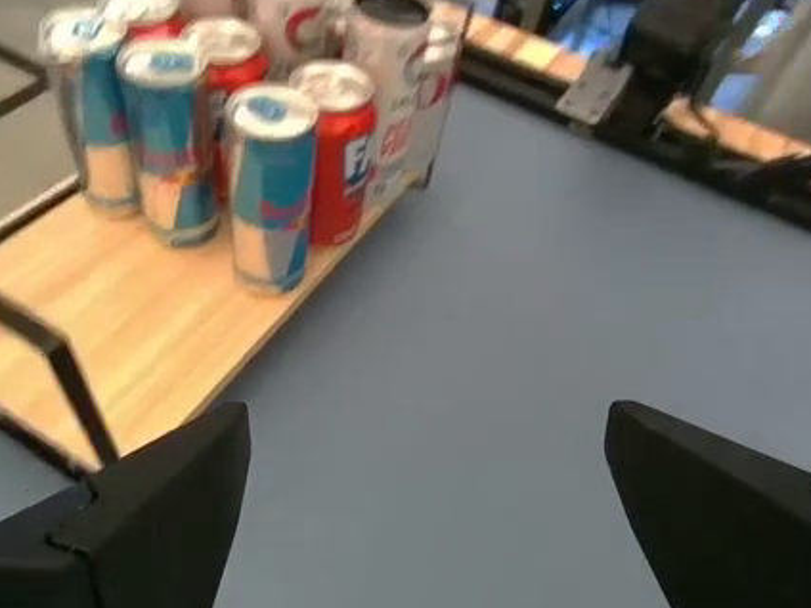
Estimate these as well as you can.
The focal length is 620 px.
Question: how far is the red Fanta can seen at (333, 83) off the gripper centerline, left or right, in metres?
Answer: left: 0.035

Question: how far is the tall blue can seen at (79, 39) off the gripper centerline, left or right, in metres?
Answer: left: 0.193

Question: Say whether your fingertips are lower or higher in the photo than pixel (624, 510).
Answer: Higher

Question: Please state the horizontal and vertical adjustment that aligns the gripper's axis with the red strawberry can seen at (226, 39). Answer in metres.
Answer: left: 0.106 and up: 0.092

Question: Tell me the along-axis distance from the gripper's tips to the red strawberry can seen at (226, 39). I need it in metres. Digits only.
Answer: 0.344

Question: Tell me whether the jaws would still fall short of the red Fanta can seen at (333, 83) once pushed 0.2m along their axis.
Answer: Yes

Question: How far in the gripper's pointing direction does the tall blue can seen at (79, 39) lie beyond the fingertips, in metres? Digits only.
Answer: 0.321

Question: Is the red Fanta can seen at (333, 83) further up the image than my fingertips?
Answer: Yes

